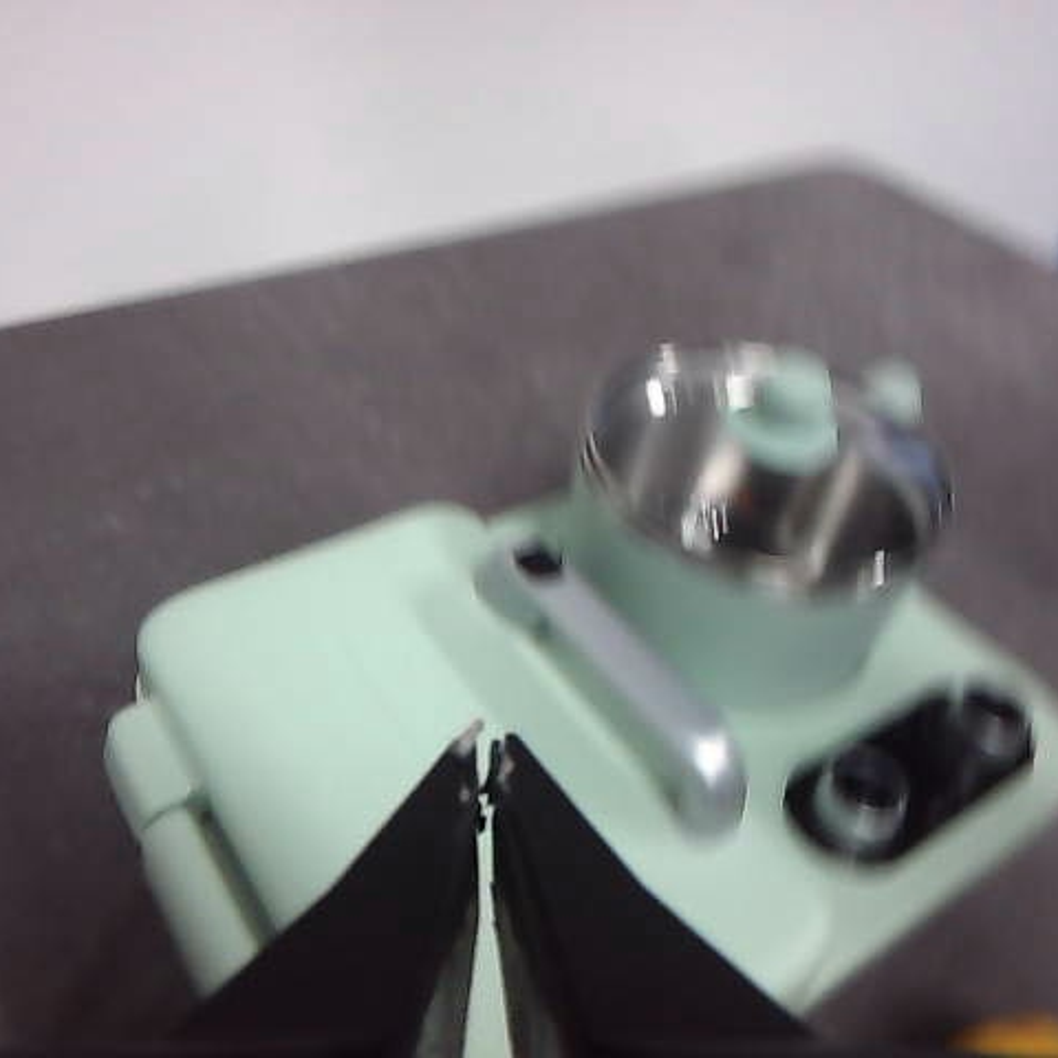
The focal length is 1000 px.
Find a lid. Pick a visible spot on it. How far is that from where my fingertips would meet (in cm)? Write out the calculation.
Where the fingertips would meet: at (494, 770), depth ≈ 12.3 cm
Lid: at (770, 446), depth ≈ 42.0 cm
Ahead = object depth - fingertip depth = 42.0 - 12.3 = 29.7 cm
Right of the fingertips ≈ 11.8 cm
Down from the fingertips ≈ -6.5 cm
Distance = sqrt(ahead^2 + right^2 + down^2) = sqrt(29.7^2 + 11.8^2 + (-6.5)^2) = 32.6 cm
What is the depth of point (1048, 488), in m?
0.68
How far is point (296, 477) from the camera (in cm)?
60.9
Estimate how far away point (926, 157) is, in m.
1.20
